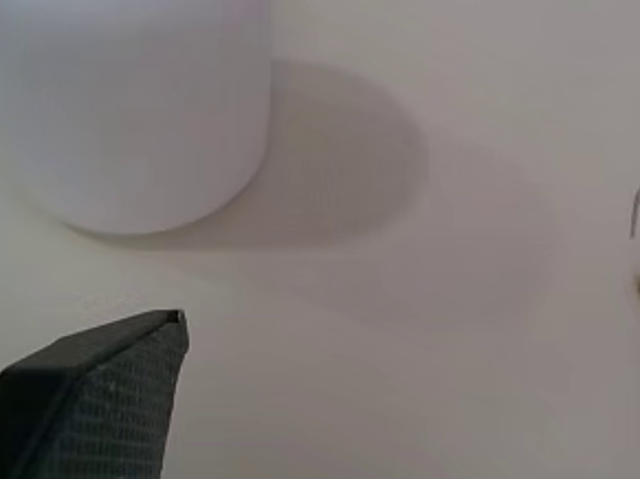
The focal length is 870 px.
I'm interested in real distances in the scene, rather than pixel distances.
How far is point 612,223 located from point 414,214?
6.4cm

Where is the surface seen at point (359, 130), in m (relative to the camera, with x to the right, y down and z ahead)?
(0.013, -0.035, 0.276)

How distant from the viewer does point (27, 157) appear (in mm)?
215

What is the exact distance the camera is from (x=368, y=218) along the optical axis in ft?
0.84

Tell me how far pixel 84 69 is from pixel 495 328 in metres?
0.13

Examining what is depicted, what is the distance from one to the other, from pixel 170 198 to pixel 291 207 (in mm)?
43

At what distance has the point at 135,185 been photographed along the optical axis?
218 millimetres

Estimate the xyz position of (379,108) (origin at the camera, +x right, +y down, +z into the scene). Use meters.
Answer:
(0.020, -0.043, 0.282)

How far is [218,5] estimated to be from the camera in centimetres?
19.5

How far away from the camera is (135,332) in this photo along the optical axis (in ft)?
0.30

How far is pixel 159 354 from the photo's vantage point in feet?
0.32

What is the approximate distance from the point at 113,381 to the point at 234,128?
0.490 ft

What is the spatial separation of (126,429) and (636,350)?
0.619 feet

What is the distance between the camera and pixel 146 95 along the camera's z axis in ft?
0.65

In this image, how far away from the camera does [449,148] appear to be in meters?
0.28

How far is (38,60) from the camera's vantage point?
7.42 inches

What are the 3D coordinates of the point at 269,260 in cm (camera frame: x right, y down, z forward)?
(-1.4, 0.6, 24.6)
